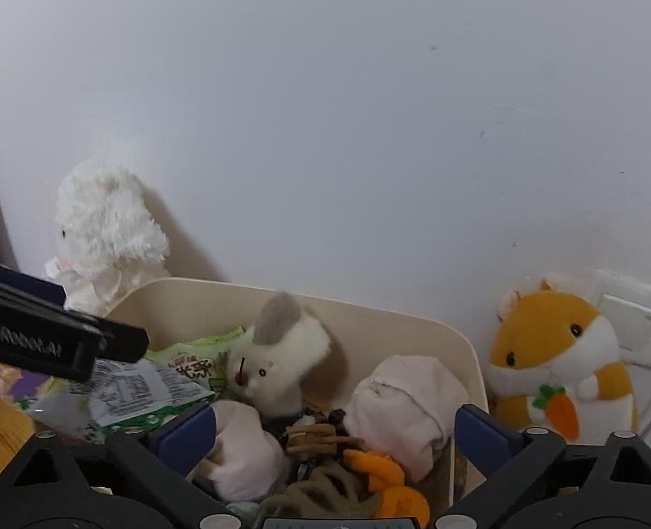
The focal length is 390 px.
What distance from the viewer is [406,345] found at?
1.053 feet

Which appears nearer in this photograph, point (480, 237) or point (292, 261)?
point (480, 237)

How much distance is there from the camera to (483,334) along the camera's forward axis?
13.97 inches

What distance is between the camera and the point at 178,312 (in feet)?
1.162

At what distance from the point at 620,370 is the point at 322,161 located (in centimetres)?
30.1

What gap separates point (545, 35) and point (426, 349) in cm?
27.0

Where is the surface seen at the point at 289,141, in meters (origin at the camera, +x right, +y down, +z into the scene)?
(-0.031, -0.104, 0.324)

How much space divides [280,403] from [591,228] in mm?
300

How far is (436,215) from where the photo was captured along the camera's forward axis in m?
0.319

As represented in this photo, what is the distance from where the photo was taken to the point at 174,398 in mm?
226

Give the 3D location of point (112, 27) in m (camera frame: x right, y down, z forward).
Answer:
(-0.211, -0.244, 0.306)

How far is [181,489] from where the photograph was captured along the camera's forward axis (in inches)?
2.49

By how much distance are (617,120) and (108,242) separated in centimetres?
42.7

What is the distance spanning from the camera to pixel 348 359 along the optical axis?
344 millimetres

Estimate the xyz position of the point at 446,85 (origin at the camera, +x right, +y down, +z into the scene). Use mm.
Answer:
(88, -136, 269)

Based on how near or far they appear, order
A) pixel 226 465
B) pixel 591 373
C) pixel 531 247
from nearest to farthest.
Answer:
1. pixel 226 465
2. pixel 591 373
3. pixel 531 247

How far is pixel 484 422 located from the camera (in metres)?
0.107

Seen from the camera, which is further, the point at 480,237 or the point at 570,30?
the point at 480,237

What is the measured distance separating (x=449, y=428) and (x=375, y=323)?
0.108 m

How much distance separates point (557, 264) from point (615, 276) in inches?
2.39

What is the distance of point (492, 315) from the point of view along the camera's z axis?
0.343 metres

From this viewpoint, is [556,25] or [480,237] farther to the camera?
[480,237]

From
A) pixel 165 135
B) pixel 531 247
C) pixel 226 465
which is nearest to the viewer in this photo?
pixel 226 465
